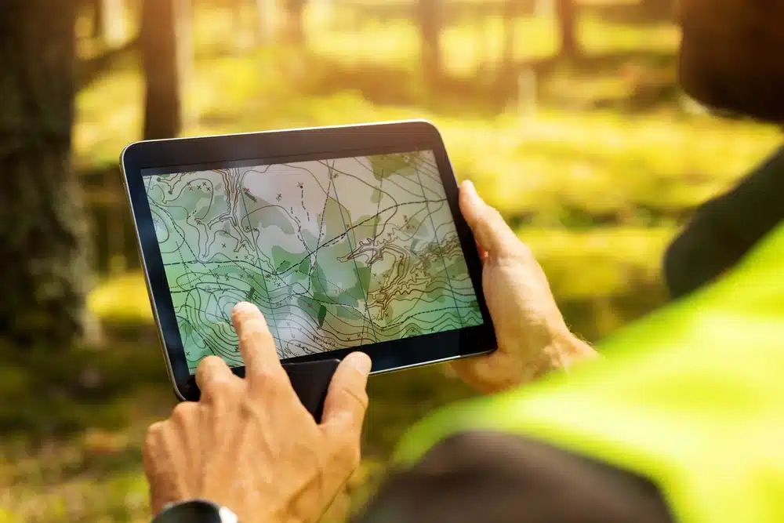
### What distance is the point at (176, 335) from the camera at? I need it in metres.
about 0.893 metres

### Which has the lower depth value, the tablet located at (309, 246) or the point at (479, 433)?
the point at (479, 433)

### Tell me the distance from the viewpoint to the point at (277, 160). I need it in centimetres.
about 97.4 centimetres

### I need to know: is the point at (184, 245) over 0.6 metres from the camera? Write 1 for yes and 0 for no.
1

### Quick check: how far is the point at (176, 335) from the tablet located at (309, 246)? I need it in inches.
about 5.0 inches

